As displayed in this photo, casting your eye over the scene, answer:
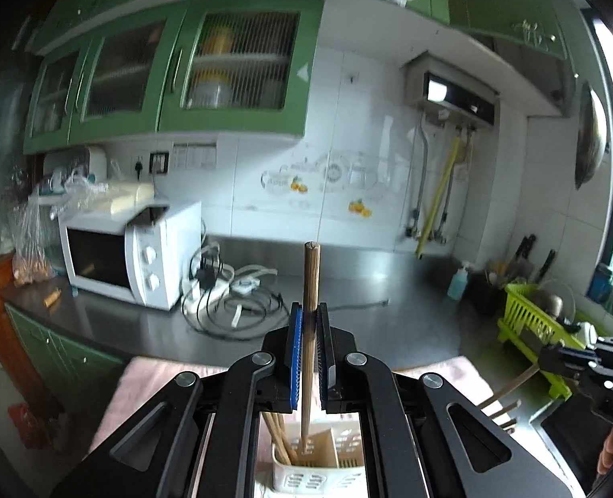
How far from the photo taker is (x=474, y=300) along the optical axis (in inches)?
33.08

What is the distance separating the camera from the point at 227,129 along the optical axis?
49.3 cm

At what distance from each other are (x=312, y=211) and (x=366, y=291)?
356mm

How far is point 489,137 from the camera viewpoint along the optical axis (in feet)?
2.439

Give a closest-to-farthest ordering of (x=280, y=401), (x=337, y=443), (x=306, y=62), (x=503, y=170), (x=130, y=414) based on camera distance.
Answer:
1. (x=280, y=401)
2. (x=337, y=443)
3. (x=130, y=414)
4. (x=306, y=62)
5. (x=503, y=170)

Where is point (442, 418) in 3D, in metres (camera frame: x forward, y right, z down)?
(0.047, 0.036, 0.046)

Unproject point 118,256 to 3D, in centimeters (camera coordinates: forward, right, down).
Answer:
(51.5, -49.9, 1.9)

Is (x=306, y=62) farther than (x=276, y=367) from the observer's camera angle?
Yes

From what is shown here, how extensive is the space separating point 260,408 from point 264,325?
0.581 m

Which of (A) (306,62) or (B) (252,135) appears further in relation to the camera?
(B) (252,135)

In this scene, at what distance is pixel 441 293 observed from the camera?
0.925 meters

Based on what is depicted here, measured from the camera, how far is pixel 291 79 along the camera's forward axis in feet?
1.523

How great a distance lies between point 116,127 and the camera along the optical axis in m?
0.445

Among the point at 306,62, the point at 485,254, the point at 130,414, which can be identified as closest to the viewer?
the point at 130,414

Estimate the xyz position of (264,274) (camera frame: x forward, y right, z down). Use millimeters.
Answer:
(882, -152, 93)

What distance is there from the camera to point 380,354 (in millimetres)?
556

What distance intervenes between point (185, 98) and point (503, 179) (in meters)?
1.152

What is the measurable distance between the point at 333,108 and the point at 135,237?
2.470ft

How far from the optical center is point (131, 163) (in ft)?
2.456

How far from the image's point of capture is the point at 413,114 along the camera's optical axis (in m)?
0.794

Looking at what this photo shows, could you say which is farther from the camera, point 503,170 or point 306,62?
point 503,170

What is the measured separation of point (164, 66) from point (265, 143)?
45.5 centimetres

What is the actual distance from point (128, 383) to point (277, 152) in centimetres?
80.6
